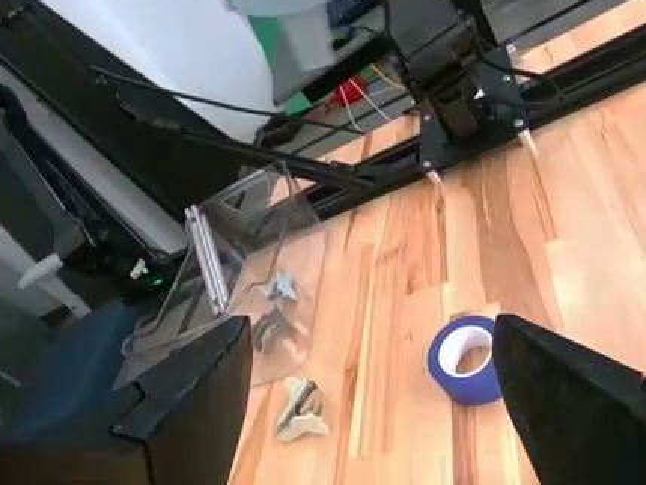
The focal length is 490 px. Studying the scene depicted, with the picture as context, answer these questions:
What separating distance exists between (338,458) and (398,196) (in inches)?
12.61

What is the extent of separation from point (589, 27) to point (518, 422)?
0.659 m

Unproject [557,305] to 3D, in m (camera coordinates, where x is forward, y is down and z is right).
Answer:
(0.360, 0.047, 0.175)

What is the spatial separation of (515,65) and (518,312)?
1.315 feet

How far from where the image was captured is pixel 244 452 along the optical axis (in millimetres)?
448

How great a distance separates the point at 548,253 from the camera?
15.62 inches

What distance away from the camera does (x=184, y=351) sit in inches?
3.40

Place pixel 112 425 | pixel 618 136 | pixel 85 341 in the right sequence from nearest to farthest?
1. pixel 112 425
2. pixel 618 136
3. pixel 85 341

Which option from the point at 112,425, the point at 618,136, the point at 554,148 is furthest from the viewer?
the point at 554,148

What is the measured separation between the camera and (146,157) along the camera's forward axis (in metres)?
0.620

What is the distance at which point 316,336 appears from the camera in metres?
0.502

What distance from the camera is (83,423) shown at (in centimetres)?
6.2

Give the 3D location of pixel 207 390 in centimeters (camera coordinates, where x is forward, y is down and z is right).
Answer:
(7.7, 2.3, -1.8)

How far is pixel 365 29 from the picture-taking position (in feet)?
3.039

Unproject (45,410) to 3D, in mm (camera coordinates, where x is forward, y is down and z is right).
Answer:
(1486, 507, -836)

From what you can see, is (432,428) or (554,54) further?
(554,54)

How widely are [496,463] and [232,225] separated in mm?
480

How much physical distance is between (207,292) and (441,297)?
35.8 cm

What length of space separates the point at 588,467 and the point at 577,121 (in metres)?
0.500

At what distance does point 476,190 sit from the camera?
1.684 ft

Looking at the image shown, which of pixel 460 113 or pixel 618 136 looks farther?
pixel 460 113

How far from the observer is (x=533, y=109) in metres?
0.523

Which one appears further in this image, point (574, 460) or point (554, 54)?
point (554, 54)
